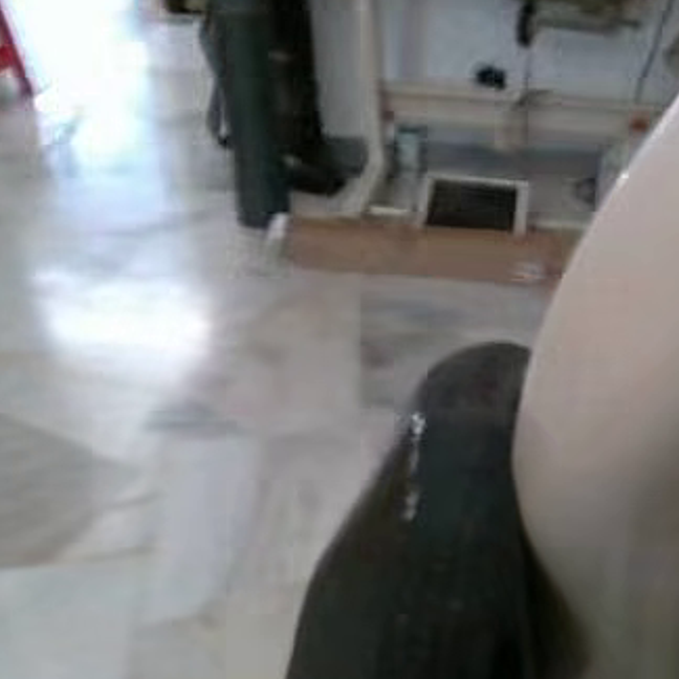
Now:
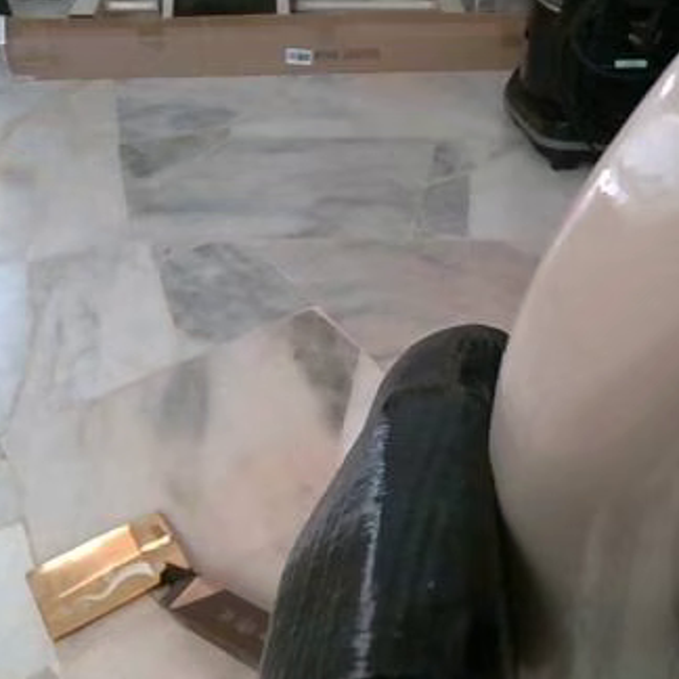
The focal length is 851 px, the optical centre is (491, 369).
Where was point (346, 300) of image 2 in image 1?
hidden
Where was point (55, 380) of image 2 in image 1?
[270, 558]
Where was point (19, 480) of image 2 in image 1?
[223, 655]
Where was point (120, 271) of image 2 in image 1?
[342, 458]
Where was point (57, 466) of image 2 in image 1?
[258, 647]
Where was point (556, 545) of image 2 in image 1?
on the gripper
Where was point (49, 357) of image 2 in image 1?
[268, 534]
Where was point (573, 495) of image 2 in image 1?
moved
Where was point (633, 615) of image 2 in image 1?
on the gripper
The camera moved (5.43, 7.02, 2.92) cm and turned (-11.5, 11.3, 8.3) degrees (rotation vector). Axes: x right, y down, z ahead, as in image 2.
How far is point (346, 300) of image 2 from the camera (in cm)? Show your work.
Same point in image 1: hidden, so can't triangulate
Estimated depth: about 119.0 cm
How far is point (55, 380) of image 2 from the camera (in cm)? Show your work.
Same point in image 1: (270, 558)
Lens distortion: small
With the camera's turn undone = (270, 558) rotated by (11.5, -11.3, -8.3) degrees = (108, 435)
Parallax in y = 435 - 380 = 55 px
Pixels from centre = 435 - 369 = 66 px
Depth = (focal length * move down - pixels from centre * move ahead) / parallax = (851 * 7.02 - 66 * 2.92) / 55 = (5974.02 - 192.72) / 55 = 5781.3 / 55 = 105.1 cm
